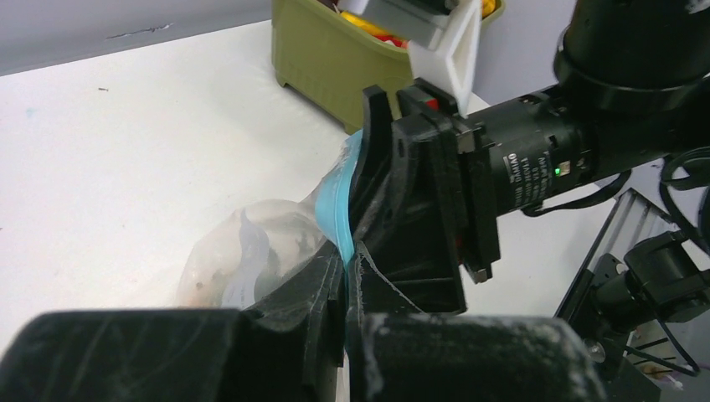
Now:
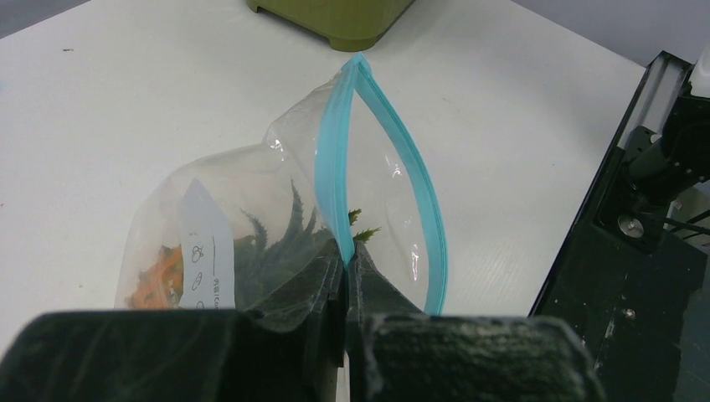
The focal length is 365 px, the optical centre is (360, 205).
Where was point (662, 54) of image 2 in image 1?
[630, 190]
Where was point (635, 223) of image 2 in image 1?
[598, 347]
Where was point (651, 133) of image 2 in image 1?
[617, 262]
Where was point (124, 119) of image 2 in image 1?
[140, 164]
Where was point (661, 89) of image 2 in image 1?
[628, 221]
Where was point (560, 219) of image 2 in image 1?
hidden
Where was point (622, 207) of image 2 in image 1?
[588, 329]
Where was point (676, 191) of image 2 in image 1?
[637, 322]
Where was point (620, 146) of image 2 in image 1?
[590, 269]
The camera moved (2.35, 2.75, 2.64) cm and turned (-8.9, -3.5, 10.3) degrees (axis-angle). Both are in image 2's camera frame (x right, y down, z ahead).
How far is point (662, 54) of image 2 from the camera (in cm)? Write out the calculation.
In image 1: (630, 190)
Lens distortion: small
Corrected for the turn = (630, 190) rotated by (8.9, 3.5, -10.3) degrees = (662, 76)
Shift in y = 76 - 54 = 22 px
Pixels from centre = 76 - 205 = -129 px
Depth = (focal length · move down - pixels from centre · move ahead) / shift = (365 · 2.75 - (-129) · 2.64) / 22 = (1003.75 - (-340.56)) / 22 = 1344.31 / 22 = 61.1 cm
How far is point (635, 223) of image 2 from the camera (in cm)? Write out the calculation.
In image 1: (598, 347)
Lens distortion: small
Corrected for the turn = (598, 347) rotated by (8.9, 3.5, -10.3) degrees = (638, 244)
Shift in y = 244 - 223 = 21 px
Pixels from centre = 244 - 205 = 39 px
Depth = (focal length · move down - pixels from centre · move ahead) / shift = (365 · 2.75 - 39 · 2.64) / 21 = (1003.75 - 102.96) / 21 = 900.79 / 21 = 42.9 cm
